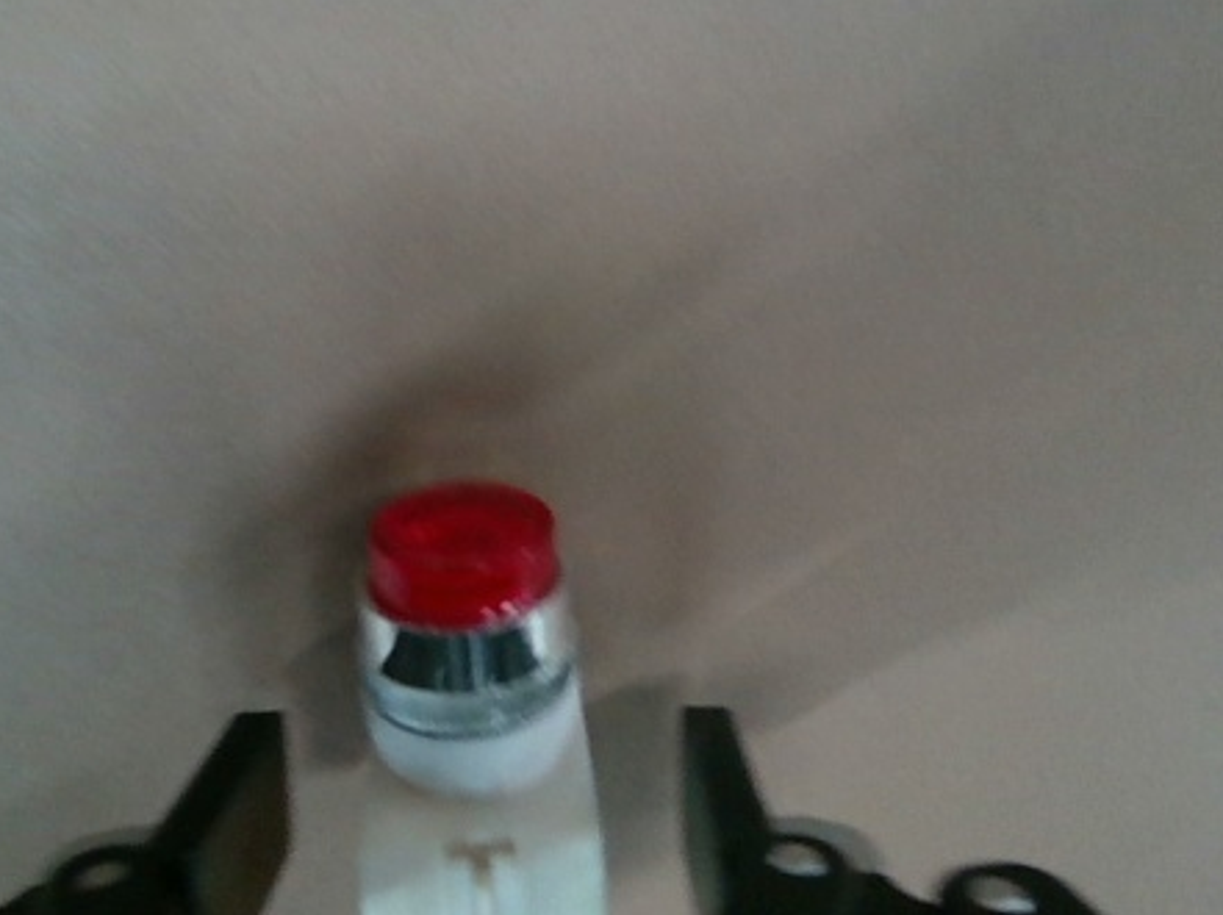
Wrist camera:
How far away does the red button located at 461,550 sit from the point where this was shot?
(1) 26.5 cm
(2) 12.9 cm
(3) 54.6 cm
2
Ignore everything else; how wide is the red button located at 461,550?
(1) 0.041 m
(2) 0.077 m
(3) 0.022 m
3
